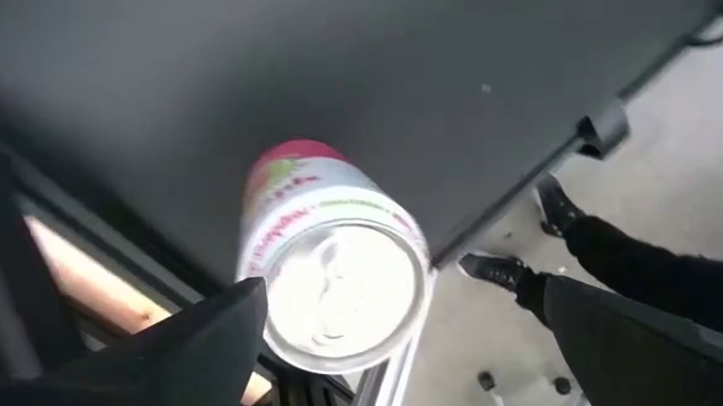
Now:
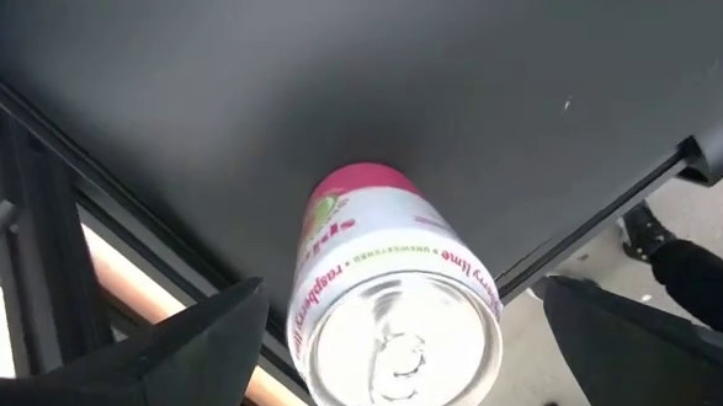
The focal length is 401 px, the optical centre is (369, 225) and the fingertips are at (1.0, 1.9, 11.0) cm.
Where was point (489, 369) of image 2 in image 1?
[419, 310]
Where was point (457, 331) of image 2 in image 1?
[392, 274]
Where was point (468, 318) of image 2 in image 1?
[401, 261]
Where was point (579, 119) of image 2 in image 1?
[491, 102]
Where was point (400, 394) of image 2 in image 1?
[340, 332]
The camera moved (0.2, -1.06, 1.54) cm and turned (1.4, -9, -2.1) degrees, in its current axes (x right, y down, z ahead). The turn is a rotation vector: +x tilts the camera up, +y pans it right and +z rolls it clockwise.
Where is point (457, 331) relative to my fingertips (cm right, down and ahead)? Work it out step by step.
Match in image 1: (392, 274)
Lens distortion: small
With the camera's turn undone = (392, 274) rotated by (-1.4, 9, 2.1) degrees = (454, 287)
Disparity in y = 287 − 331 = -44 px
Pixels from centre = 287 − 225 = 62 px
Depth = (focal length × move down − pixels from centre × move ahead) / disparity = (401 × (-1.06) − 62 × 1.54) / (-44) = (-425.06 − 95.48) / (-44) = -520.54 / (-44) = 11.8 cm
Right of the camera = (x − centre x) × depth / focal length = (457 − 369) × 11.8 / 401 = 2.6 cm
Down from the camera = (y − centre y) × depth / focal length = (331 − 225) × 11.8 / 401 = 3.1 cm
Offset = (right, down, depth) − fingertips = (2.6, 3.1, 11.8) − (1.0, 1.9, 11.0) = (1.6, 1.2, 0.8) cm
If I closed now, would that point be between the fingertips? maybe
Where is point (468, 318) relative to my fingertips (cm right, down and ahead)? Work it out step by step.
Match in image 1: (401, 261)
Lens distortion: small
With the camera's turn undone = (401, 261) rotated by (-1.4, 9, 2.1) degrees = (464, 274)
Disparity in y = 274 − 318 = -44 px
Pixels from centre = 274 − 225 = 49 px
Depth = (focal length × move down − pixels from centre × move ahead) / disparity = (401 × (-1.06) − 49 × 1.54) / (-44) = (-425.06 − 75.46) / (-44) = -500.52 / (-44) = 11.4 cm
Right of the camera = (x − centre x) × depth / focal length = (468 − 369) × 11.4 / 401 = 2.8 cm
Down from the camera = (y − centre y) × depth / focal length = (318 − 225) × 11.4 / 401 = 2.6 cm
Offset = (right, down, depth) − fingertips = (2.8, 2.6, 11.4) − (1.0, 1.9, 11.0) = (1.8, 0.7, 0.4) cm
If I closed now, would that point be between the fingertips? yes
